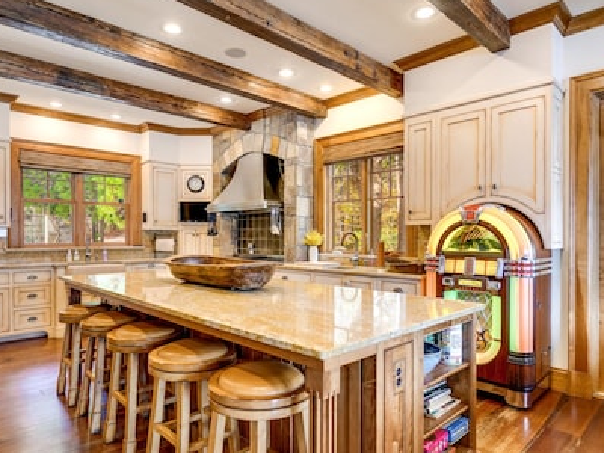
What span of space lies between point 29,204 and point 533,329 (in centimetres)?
589

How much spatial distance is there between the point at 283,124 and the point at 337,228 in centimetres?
152

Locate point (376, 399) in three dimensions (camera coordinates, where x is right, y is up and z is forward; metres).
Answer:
(0.27, -0.62, 1.45)

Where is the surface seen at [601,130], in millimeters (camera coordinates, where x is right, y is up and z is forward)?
(2311, 728, 3323)

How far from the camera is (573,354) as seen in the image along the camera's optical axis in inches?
127

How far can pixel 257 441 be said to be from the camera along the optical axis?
1.37 m

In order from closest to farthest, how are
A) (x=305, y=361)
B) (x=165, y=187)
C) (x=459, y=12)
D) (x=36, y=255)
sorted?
(x=305, y=361) → (x=459, y=12) → (x=36, y=255) → (x=165, y=187)

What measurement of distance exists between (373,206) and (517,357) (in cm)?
229

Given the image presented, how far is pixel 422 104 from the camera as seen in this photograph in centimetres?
394

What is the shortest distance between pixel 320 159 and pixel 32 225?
154 inches

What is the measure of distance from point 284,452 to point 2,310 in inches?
167

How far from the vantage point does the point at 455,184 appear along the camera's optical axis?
3645mm

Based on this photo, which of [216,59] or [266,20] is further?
[216,59]

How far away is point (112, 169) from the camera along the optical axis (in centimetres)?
609

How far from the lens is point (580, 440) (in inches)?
96.9

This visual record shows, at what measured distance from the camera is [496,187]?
339 cm

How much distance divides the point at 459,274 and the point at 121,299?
2398 millimetres

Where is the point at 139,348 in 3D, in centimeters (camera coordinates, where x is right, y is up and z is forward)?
(-85, -64, 212)

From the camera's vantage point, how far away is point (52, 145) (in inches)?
217

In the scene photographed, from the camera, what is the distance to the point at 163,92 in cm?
497

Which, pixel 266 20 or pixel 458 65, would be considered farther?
pixel 458 65

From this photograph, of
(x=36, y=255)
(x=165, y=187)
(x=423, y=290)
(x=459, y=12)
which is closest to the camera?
(x=459, y=12)

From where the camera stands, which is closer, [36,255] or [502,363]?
[502,363]
